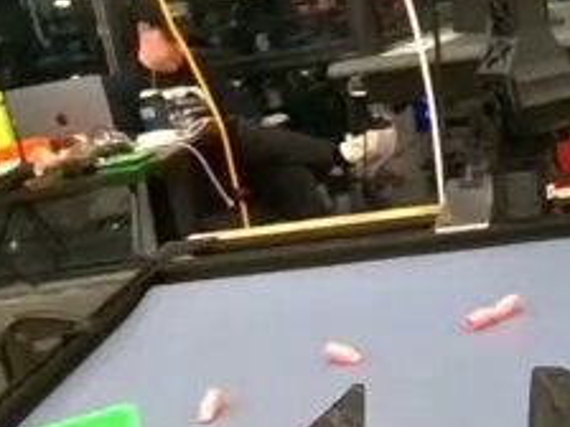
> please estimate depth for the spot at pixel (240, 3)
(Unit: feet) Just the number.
12.1
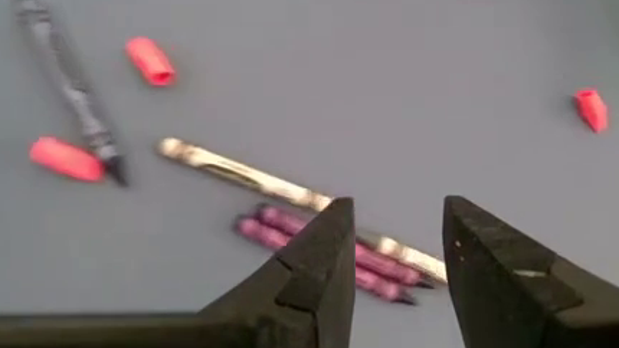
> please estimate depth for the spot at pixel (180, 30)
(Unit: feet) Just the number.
0.7
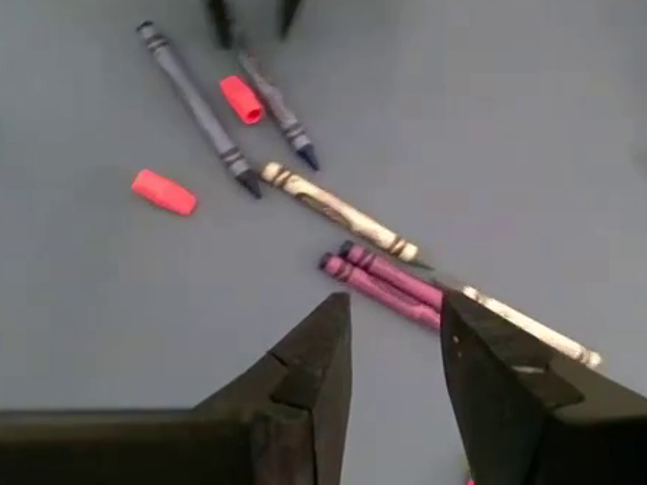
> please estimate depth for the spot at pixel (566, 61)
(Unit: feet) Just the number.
0.8
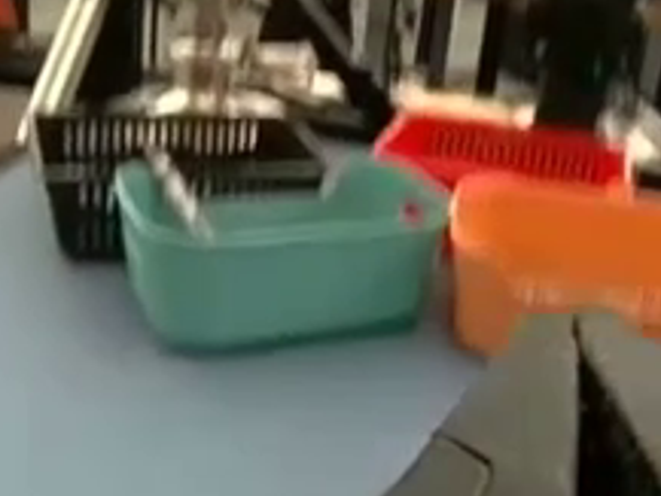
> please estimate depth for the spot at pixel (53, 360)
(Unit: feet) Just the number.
1.5
